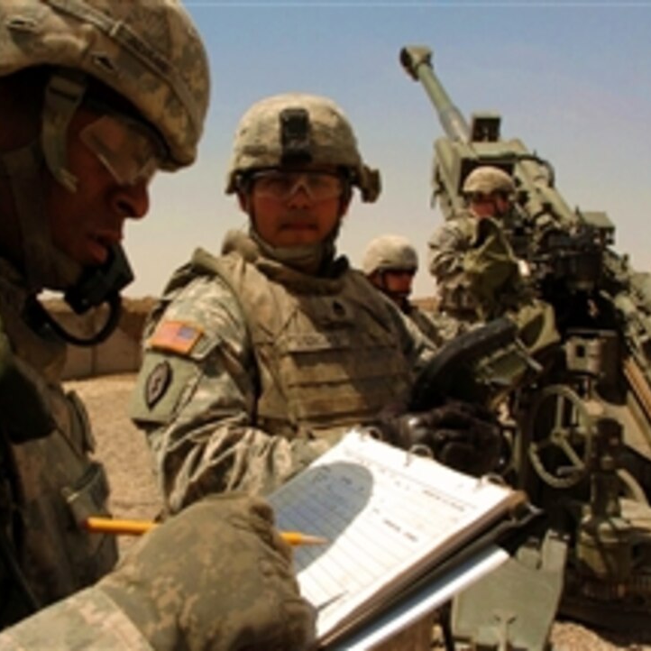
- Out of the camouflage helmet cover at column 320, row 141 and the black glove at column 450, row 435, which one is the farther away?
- My answer is the camouflage helmet cover.
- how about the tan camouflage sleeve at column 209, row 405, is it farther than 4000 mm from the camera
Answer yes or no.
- No.
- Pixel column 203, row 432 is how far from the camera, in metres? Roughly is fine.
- Close to 2.57 m.
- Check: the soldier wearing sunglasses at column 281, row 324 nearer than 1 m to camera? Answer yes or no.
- No.
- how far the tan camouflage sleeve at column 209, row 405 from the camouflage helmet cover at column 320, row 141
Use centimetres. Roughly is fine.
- roughly 61 cm
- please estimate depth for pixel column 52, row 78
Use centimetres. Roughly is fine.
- It's roughly 189 cm from the lens.
